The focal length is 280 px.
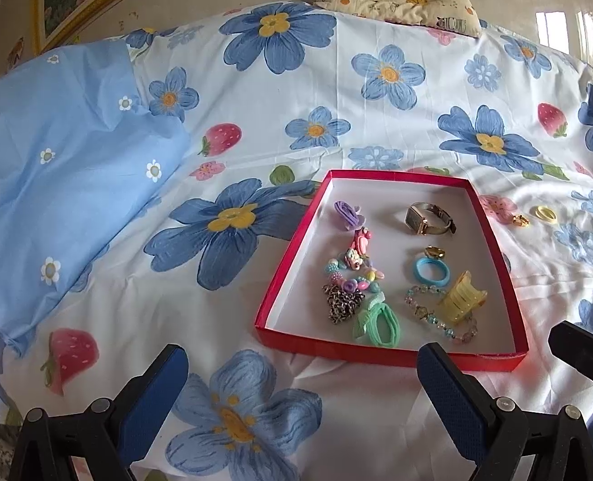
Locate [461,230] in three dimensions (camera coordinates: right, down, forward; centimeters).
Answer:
(21.4, -1.6, 32.2)

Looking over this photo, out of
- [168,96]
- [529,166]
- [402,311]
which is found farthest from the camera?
[168,96]

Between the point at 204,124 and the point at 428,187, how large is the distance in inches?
23.72

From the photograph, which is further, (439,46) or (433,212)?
(439,46)

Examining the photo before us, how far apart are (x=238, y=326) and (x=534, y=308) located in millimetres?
312

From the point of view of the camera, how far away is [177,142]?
0.678 meters

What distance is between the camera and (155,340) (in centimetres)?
27.4

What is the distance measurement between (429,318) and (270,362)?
14.6cm

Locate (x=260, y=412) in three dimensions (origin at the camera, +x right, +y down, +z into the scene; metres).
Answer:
(-0.029, 0.134, 0.190)

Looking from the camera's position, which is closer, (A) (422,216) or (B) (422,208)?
(A) (422,216)

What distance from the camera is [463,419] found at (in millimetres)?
64

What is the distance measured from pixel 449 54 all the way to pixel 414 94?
181 mm

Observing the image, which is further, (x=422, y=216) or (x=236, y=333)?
(x=422, y=216)

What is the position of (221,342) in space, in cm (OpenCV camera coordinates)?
(-7.3, 9.8, 25.5)

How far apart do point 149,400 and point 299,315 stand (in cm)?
19.6

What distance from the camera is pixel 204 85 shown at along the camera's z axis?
2.176ft

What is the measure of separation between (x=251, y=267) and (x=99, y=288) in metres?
0.254

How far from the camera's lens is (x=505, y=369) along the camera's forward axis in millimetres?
162

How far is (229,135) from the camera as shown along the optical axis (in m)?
0.711

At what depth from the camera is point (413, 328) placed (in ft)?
0.735

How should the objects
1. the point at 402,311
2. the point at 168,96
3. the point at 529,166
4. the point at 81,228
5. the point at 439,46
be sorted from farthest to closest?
1. the point at 168,96
2. the point at 439,46
3. the point at 529,166
4. the point at 81,228
5. the point at 402,311

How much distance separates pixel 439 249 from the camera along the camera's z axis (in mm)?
297

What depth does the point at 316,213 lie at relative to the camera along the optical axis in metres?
0.385
